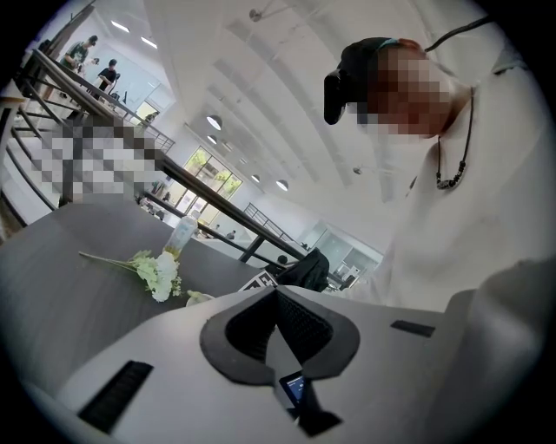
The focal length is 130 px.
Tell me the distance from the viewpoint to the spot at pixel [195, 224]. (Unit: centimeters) 41
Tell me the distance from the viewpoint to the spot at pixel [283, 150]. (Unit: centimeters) 474
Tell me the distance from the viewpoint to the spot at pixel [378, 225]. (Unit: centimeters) 322
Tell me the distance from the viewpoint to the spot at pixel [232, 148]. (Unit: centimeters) 579
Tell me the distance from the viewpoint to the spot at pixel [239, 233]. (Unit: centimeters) 657
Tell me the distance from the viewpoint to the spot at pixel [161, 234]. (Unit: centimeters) 49
